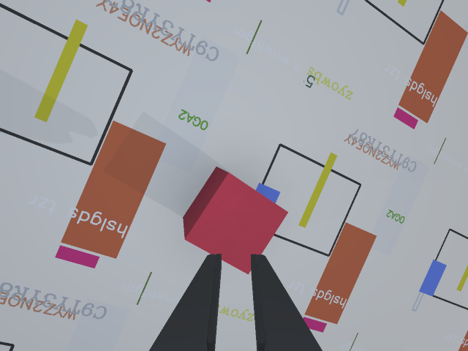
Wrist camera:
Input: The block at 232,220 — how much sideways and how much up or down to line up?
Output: 0.2 cm to the left, then 0.1 cm up.
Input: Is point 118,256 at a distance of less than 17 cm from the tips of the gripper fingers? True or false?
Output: True.
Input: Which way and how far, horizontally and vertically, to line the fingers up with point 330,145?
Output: 6.8 cm to the right, then 2.3 cm up.
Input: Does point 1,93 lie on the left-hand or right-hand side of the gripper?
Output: Left.
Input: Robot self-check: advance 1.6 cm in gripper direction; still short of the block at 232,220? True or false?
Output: True.
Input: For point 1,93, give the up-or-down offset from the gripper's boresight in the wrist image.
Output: 6.1 cm up.
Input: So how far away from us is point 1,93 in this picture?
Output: 12.9 cm.
